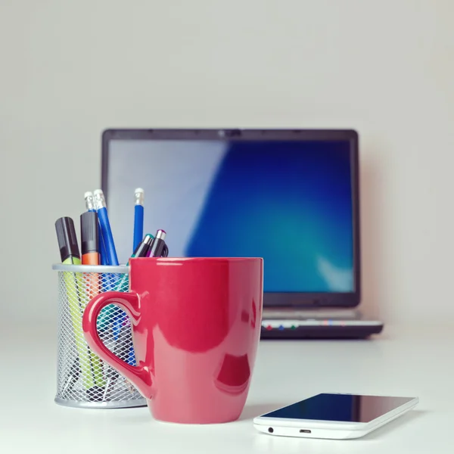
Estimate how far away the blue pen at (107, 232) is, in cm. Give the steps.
Opposite edges: (97, 189), (113, 265)
Physical span across the view ≈ 5.5 cm
Span in the image = sqrt((113 - 97)^2 + (265 - 189)^2) = 78 px
Focal length ≈ 1250 px
Depth = focal length * physical span / span in the image = 1250 * 5.5 / 78 = 88.1 cm
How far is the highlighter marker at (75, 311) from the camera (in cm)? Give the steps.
Opposite edges: (60, 218), (96, 399)
Physical span across the view ≈ 12.5 cm
Span in the image = sqrt((96 - 60)^2 + (399 - 218)^2) = 185 px
Depth = focal length * physical span / span in the image = 1250 * 12.5 / 185 = 84.5 cm
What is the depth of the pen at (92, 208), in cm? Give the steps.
Opposite edges: (88, 191), (103, 265)
Physical span across the view ≈ 5.3 cm
Span in the image = sqrt((103 - 88)^2 + (265 - 191)^2) = 76 px
Depth = focal length * physical span / span in the image = 1250 * 5.3 / 76 = 87.2 cm
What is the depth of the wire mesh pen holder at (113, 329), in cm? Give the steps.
Opposite edges: (98, 265), (101, 408)
Physical span across the view ≈ 9.6 cm
Span in the image = sqrt((101 - 98)^2 + (408 - 265)^2) = 143 px
Depth = focal length * physical span / span in the image = 1250 * 9.6 / 143 = 83.9 cm
